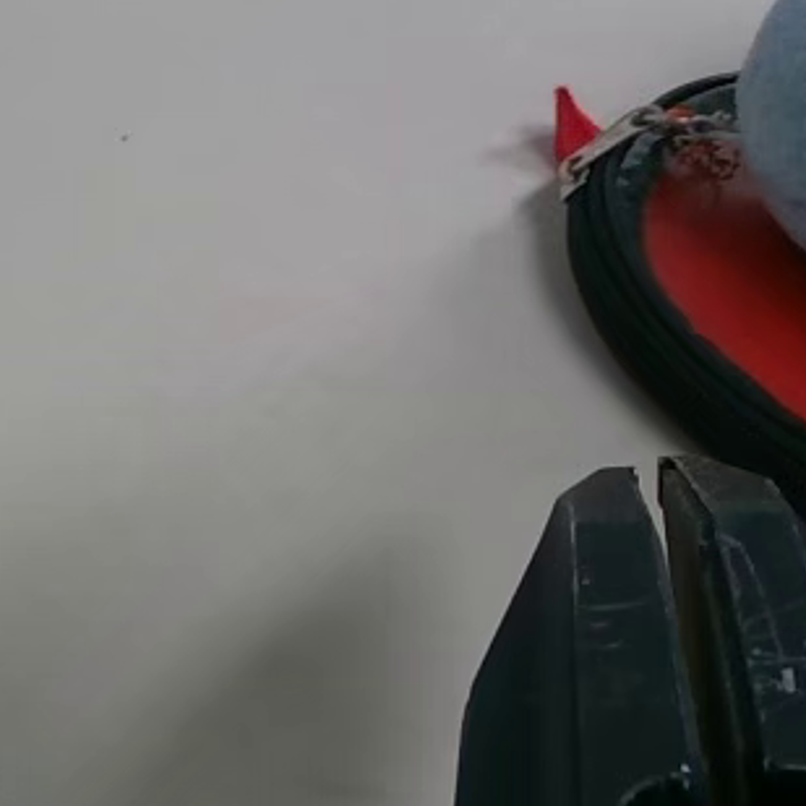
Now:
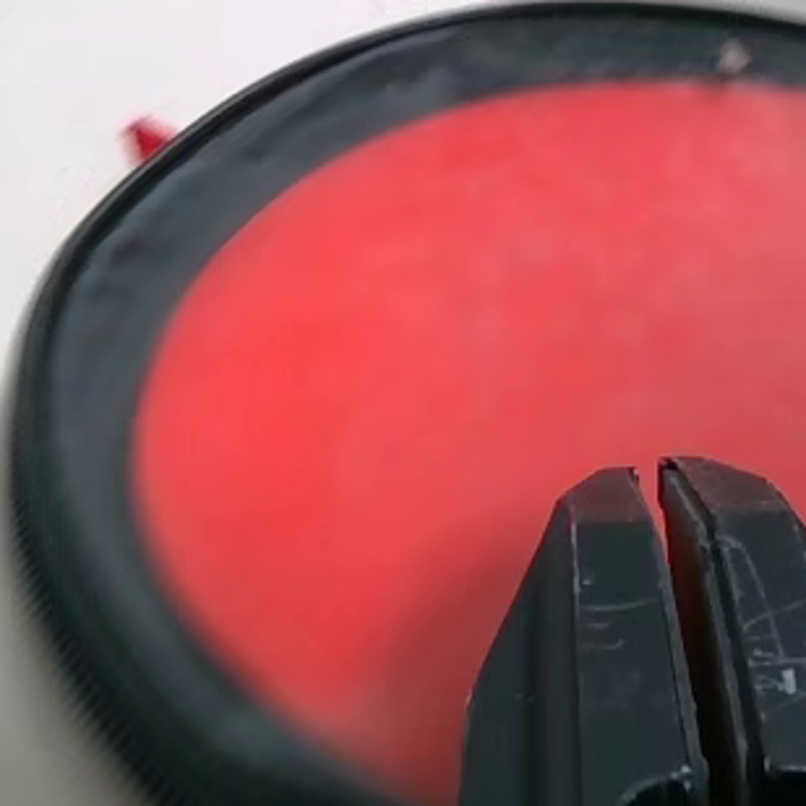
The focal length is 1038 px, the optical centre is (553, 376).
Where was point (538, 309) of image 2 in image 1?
out of view
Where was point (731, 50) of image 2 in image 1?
out of view
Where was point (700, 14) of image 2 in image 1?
out of view
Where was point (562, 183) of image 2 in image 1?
out of view
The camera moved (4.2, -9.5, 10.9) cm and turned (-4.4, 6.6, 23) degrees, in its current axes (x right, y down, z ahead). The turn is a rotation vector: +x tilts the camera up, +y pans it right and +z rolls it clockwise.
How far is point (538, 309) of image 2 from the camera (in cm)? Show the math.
Match in image 1: out of view, so can't triangulate
Estimated depth ≈ 15.0 cm
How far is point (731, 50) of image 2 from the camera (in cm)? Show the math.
Match in image 1: out of view, so can't triangulate
Estimated depth ≈ 19.7 cm
